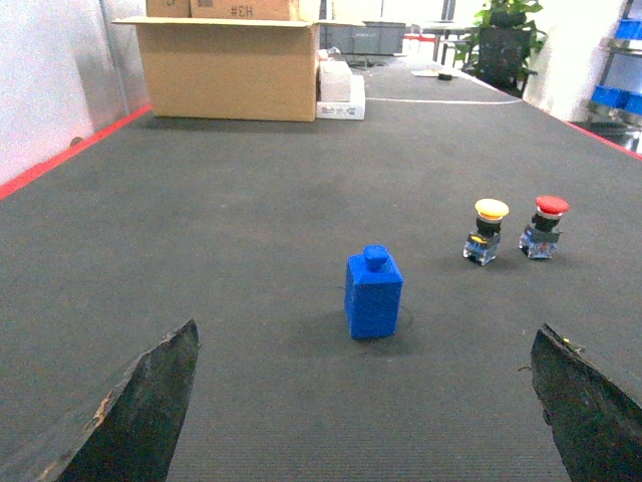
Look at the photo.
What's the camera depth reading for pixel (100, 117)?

Roughly 41.0 inches.

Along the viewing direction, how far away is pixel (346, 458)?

Roughly 12.0 inches.

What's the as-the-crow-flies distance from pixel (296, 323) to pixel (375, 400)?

Roughly 4.7 inches.

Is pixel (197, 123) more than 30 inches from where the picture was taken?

Yes.

